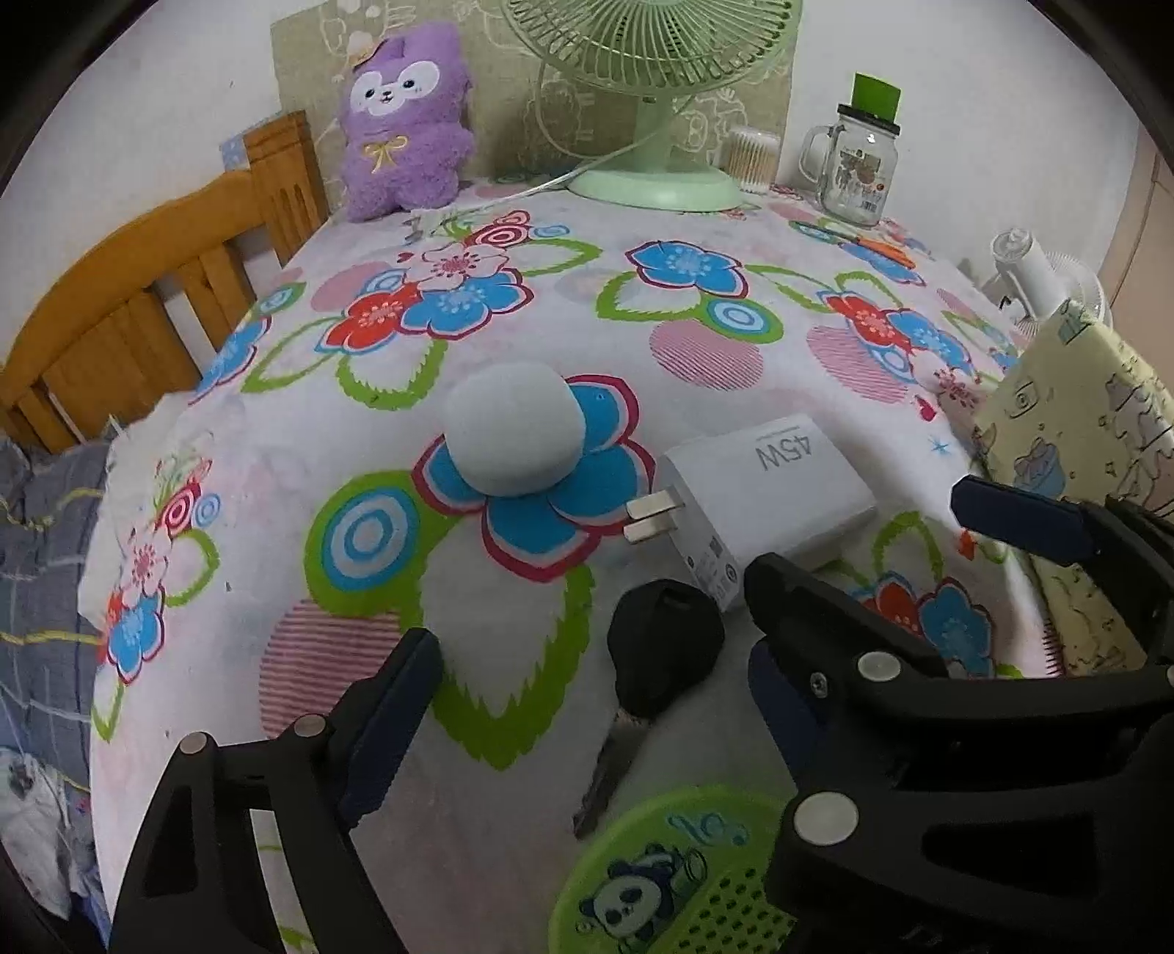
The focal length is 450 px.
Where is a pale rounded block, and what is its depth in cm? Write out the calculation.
Position in the image: (514, 430)
Opposite edges: (446, 444), (582, 412)
Apparent size = √((582 - 446)² + (444 - 412)²) = 140 px
True size ≈ 4.6 cm
Depth = focal length · true size / apparent size = 450 · 4.6 / 140 = 14.8 cm
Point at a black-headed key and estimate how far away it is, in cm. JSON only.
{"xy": [661, 646], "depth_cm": 11.3}
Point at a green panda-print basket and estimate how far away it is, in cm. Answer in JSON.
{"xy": [668, 874], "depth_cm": 7.9}
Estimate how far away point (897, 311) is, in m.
0.240
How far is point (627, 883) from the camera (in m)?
0.078
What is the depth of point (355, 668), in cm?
11.2
